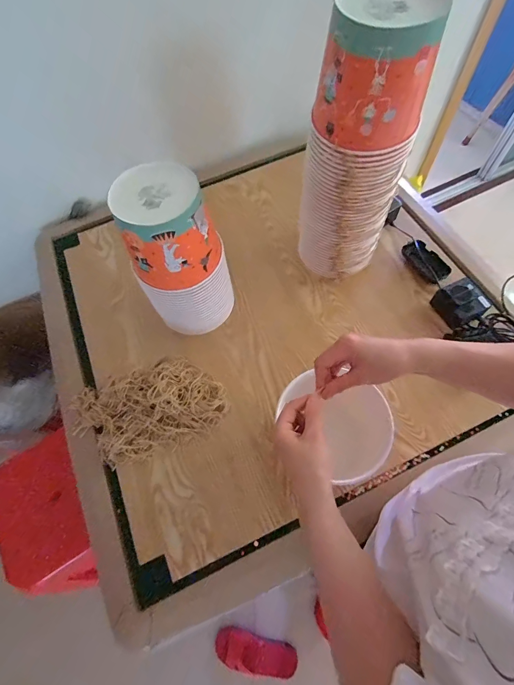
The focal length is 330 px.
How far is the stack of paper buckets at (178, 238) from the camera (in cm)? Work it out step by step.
Endpoints: (141, 164), (208, 333)
True size ≈ 31.8 cm
Size in the image = √((208 - 141)² + (333 - 164)²) = 182 px
Depth = focal length × true size / size in the image = 330 × 31.8 / 182 = 57.7 cm
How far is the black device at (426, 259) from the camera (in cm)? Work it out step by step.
Endpoints: (406, 243), (443, 280)
True size ≈ 11.2 cm
Size in the image = √((443 - 406)² + (280 - 243)²) = 52 px
Depth = focal length × true size / size in the image = 330 × 11.2 / 52 = 71.1 cm
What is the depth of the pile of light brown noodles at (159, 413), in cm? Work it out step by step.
Endpoints: (73, 432), (215, 380)
True size ≈ 27.4 cm
Size in the image = √((215 - 73)² + (432 - 380)²) = 151 px
Depth = focal length × true size / size in the image = 330 × 27.4 / 151 = 59.9 cm
